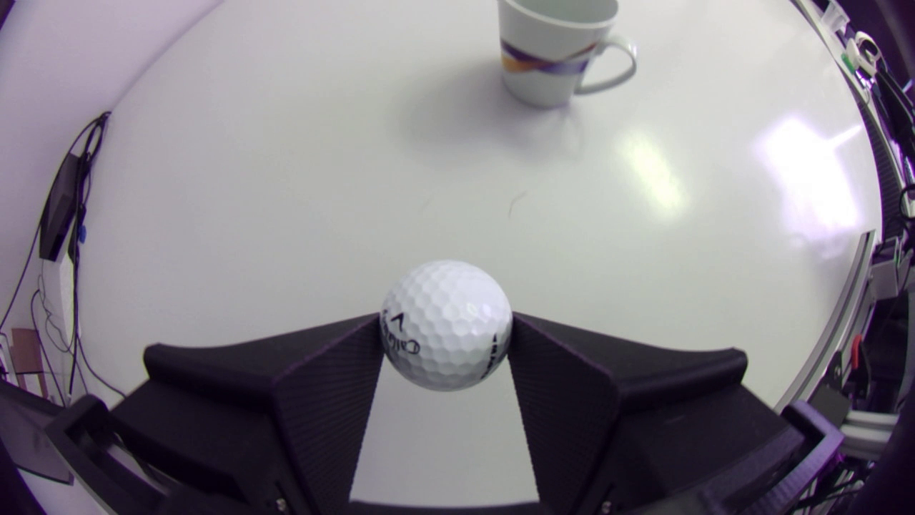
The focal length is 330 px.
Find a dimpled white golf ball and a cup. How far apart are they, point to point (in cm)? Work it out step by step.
Dimpled white golf ball: at (447, 325), depth ≈ 10.7 cm
Cup: at (557, 50), depth ≈ 16.4 cm
Gap in the image plane ≈ 15.6 cm
Depth gap = 16.4 − 10.7 = 5.7 cm
Distance = √(gap in the image plane² + depth gap²) = √(15.6² + 5.7²) = 16.6 cm
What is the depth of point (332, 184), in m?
0.244
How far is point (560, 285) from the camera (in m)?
0.210
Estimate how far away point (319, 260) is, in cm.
23.2
